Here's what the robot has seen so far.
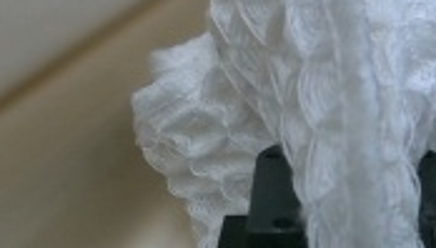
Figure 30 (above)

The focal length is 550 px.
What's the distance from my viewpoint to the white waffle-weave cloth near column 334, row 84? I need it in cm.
8.4 centimeters
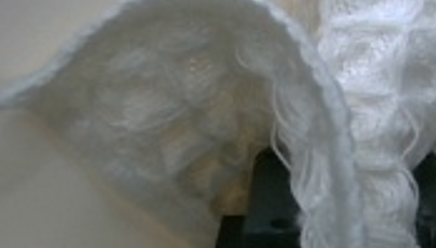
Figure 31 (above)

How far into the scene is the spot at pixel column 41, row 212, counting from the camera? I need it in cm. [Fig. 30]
15.7 centimeters
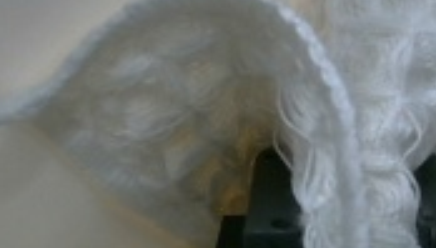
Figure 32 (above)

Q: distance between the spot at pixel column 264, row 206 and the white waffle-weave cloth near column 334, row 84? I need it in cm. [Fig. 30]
2.2 centimeters
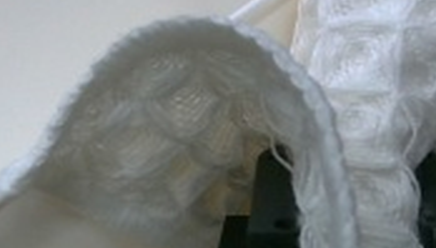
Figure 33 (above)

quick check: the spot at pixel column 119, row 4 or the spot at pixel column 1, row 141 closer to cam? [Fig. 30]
the spot at pixel column 1, row 141
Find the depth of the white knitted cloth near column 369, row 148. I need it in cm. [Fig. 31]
8.1 centimeters
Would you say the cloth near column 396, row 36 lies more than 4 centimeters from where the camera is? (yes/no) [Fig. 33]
yes
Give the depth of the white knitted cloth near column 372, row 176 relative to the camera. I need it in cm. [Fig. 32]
7.9 centimeters
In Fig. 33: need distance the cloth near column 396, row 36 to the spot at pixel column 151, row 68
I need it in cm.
4.3 centimeters
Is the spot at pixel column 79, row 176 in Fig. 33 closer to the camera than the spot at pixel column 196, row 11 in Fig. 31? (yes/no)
no
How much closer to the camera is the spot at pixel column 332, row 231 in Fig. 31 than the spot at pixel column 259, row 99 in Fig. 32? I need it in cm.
2.0 centimeters
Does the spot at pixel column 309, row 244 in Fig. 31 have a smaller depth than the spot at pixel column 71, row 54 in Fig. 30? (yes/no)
yes
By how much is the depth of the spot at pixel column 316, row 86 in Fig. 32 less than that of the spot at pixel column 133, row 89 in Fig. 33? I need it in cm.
2.2 centimeters
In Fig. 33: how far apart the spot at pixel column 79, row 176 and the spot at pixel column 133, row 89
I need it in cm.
2.3 centimeters
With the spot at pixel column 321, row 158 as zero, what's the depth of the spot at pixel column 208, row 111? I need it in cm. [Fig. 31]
2.0 centimeters
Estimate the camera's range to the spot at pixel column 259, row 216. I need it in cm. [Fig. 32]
8.2 centimeters
